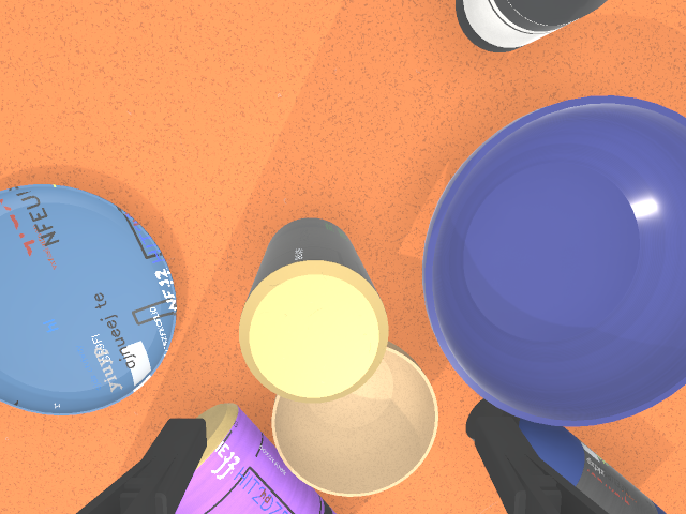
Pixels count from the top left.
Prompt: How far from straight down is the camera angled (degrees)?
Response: 12

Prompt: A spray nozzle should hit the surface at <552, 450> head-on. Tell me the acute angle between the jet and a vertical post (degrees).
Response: 42

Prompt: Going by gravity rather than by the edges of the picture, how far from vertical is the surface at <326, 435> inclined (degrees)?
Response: 38

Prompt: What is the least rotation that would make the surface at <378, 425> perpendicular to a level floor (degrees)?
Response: 41

